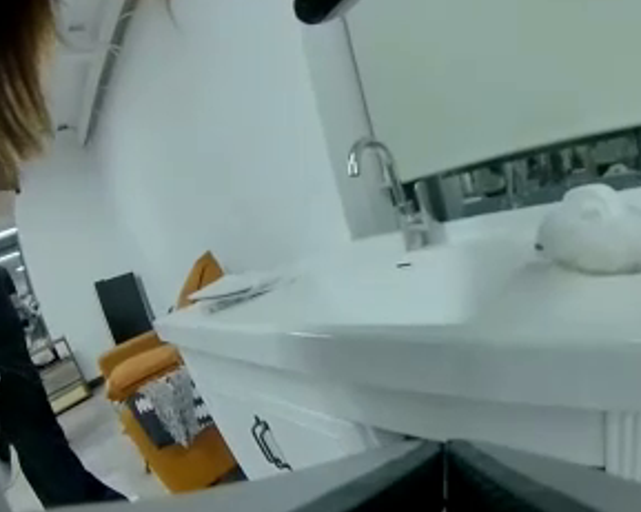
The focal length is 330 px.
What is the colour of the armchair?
The armchair is orange.
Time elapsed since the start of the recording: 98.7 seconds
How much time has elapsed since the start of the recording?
The elapsed time is 98.7 seconds.
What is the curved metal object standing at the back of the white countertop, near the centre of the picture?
It is a tap.
Let me know the depth of the point at 382,138. Report lengths in m. Roughly is fine.
1.00 m
Could you estimate how far the tap @ 413,231 is from the camera in m? Roughly is fine.
0.72 m
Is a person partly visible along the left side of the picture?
Yes, partly visible.
